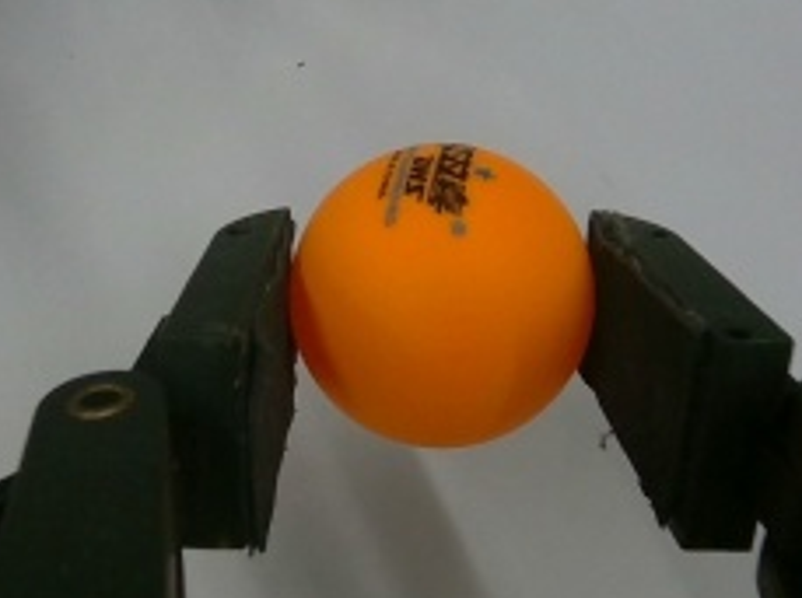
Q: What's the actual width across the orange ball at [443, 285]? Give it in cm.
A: About 3.2 cm.
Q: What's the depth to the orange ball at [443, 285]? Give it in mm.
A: About 72 mm.
